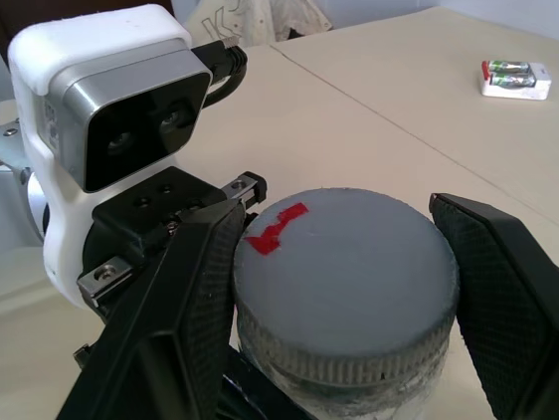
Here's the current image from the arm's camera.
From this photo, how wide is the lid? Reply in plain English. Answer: It's about 44 millimetres across.
